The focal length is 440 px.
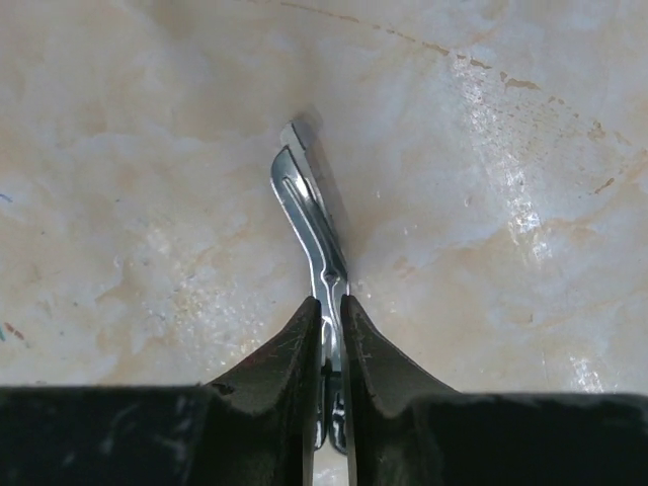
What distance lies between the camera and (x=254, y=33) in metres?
0.142

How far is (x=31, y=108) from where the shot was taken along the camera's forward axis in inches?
6.31

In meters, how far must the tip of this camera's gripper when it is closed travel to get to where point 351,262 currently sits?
0.024

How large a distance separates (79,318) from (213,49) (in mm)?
127

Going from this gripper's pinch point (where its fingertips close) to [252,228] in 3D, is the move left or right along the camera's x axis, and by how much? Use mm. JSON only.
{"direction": "left", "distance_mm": 29}

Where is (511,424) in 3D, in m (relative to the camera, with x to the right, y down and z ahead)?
(0.014, 0.013, 0.031)

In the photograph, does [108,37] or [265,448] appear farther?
[108,37]

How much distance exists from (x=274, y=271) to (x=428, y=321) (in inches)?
2.50

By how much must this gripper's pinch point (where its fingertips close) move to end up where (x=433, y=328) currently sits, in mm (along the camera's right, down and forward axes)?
(41, 13, 23)

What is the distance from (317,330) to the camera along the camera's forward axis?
0.130m

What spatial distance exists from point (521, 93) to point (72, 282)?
0.611 feet

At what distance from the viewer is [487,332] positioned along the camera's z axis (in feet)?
0.556

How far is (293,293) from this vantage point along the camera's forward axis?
17.4 centimetres

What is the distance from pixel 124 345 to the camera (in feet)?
0.634

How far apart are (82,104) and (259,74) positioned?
65 mm

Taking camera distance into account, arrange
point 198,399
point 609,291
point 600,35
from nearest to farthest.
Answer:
1. point 198,399
2. point 600,35
3. point 609,291

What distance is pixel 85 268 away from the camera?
181mm

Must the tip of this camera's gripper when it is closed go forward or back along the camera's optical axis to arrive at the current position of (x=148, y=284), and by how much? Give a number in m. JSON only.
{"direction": "forward", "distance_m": 0.032}

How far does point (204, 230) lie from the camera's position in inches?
6.64

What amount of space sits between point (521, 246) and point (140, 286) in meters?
0.150

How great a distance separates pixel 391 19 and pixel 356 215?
65 millimetres

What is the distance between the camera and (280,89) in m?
0.147

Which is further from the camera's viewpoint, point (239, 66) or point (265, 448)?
point (239, 66)

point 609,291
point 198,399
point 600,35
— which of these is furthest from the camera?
point 609,291

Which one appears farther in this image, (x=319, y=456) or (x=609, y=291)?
(x=319, y=456)

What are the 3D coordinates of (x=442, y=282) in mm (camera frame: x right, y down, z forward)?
(45, 15, 164)

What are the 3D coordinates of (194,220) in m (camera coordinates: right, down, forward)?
(-0.049, -0.009, 0.168)
